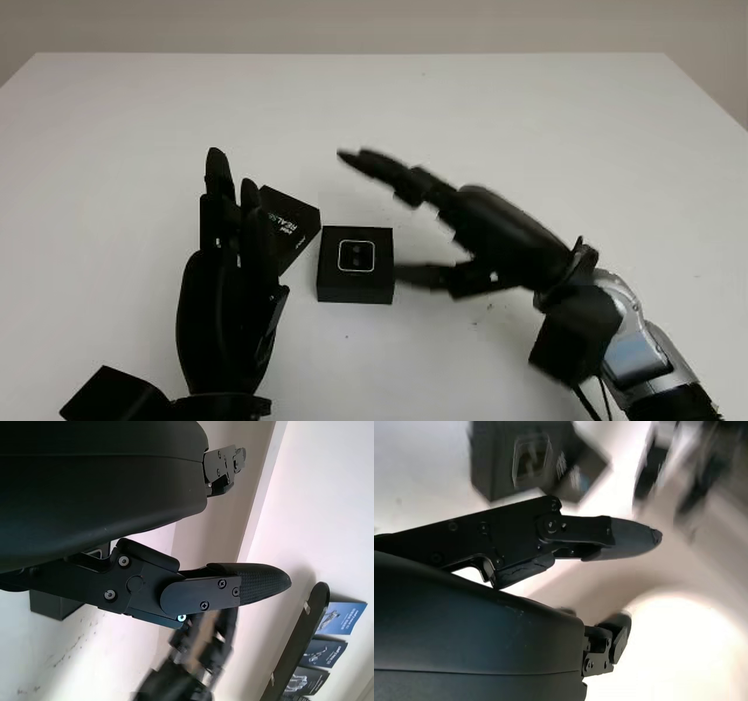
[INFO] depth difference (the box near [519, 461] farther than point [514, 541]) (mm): 129
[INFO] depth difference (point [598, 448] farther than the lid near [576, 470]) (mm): 66
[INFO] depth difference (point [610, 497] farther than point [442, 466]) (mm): 340
